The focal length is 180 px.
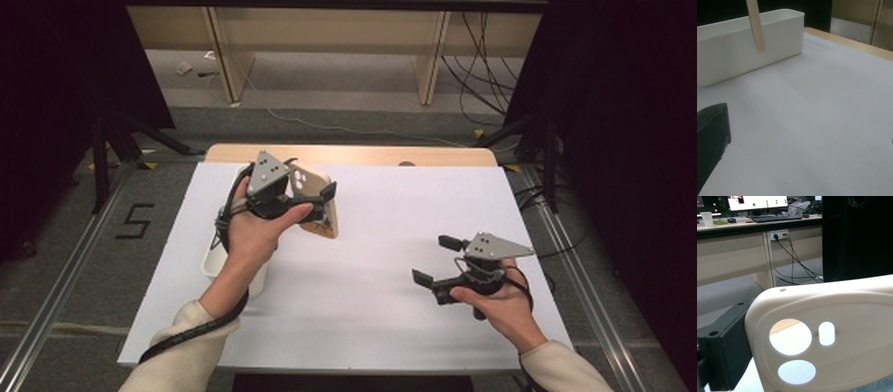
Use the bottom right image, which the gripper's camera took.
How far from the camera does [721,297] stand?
6.622ft

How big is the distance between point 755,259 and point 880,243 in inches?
41.75

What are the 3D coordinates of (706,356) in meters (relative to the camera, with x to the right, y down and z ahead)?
(-0.032, 0.023, 0.068)

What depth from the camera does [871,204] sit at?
3.555ft

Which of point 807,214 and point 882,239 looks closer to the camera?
point 882,239

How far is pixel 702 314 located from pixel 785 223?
118.9 cm

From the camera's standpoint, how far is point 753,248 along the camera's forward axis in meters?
1.601

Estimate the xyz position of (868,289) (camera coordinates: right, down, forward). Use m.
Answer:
(0.030, -0.002, 0.070)

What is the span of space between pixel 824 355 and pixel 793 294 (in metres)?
0.033

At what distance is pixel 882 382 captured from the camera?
8.8cm

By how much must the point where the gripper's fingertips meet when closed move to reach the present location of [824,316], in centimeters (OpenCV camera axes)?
(-1.3, 0.2, -3.7)

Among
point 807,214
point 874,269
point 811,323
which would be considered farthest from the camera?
point 807,214

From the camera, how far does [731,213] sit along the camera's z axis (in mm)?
1722

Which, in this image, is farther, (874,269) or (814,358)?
(874,269)

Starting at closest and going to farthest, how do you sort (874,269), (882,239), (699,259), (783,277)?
(882,239), (874,269), (699,259), (783,277)

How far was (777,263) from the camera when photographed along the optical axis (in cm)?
174.9

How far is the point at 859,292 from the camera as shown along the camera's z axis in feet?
0.230

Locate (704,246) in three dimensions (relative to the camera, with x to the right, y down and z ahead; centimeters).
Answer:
(-67.0, -36.0, 143.4)

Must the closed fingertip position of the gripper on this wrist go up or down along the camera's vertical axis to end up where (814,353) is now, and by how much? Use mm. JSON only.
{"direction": "down", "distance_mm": 20}

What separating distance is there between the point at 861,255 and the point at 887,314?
1.349m

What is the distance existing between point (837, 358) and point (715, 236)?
3.630 feet

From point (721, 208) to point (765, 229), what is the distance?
0.849 metres

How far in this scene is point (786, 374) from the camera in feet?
0.288

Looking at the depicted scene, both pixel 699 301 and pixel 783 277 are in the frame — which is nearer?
pixel 699 301

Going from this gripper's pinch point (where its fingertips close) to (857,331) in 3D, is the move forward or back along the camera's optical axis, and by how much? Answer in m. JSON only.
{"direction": "back", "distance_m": 0.035}

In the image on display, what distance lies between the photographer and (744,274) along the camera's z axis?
5.495 ft

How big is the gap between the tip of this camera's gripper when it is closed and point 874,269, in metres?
1.263
